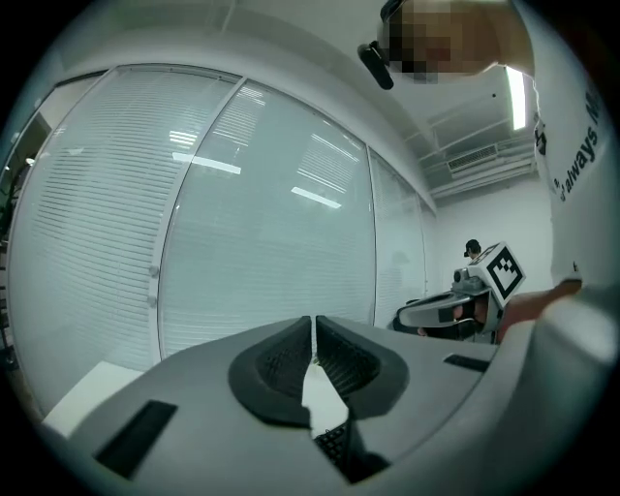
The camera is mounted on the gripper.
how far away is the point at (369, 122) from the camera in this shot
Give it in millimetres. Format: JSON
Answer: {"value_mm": 1154}
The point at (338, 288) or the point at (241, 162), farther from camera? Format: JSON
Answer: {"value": "point at (338, 288)"}
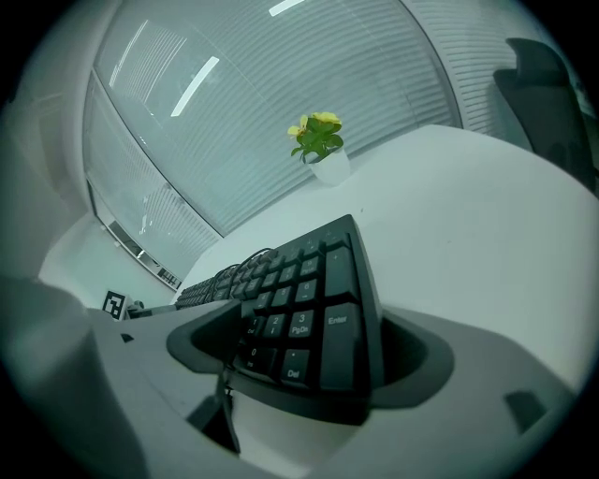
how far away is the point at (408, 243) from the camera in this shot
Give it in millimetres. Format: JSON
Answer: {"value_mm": 105}
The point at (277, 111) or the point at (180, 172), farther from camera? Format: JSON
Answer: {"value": "point at (180, 172)"}
